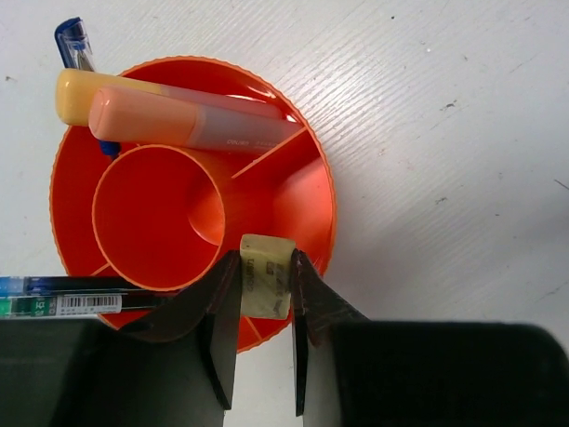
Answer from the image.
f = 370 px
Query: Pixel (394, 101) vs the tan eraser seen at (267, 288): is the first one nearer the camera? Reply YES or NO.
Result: NO.
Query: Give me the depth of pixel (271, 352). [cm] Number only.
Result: 27.9
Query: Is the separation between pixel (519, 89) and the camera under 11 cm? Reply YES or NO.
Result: NO.
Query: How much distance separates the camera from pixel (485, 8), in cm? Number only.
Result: 23.0
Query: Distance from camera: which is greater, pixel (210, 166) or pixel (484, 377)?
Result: pixel (210, 166)
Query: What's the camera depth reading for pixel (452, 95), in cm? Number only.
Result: 23.8
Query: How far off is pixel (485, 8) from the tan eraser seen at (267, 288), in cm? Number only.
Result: 22.5
